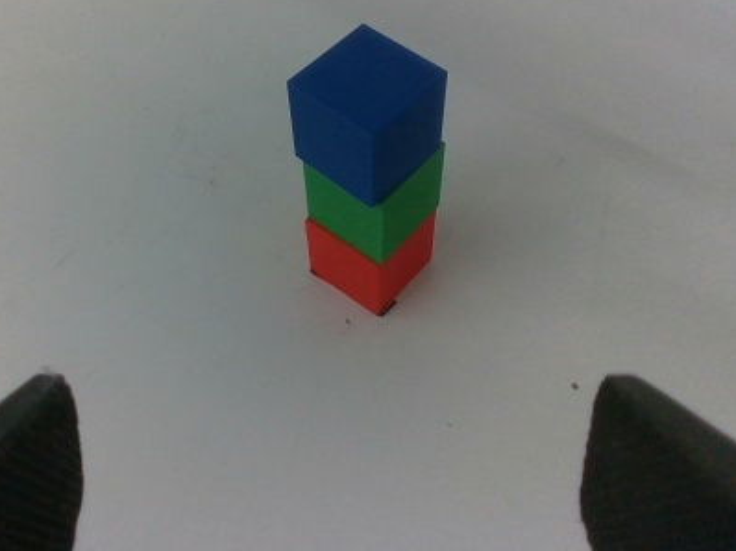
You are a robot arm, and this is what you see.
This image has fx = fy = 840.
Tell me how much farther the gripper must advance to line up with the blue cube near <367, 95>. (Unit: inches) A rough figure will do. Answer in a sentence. The remaining forward travel before the fingers are even with the blue cube near <367, 95> is 10 inches.
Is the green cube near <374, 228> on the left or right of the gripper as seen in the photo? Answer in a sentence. To reach the green cube near <374, 228>, the hand has to go right.
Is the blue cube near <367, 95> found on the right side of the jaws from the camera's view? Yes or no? yes
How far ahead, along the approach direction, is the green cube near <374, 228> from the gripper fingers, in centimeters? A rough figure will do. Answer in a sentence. In the pointing direction, the distance still to close between the jaws and the green cube near <374, 228> is 27 centimeters.
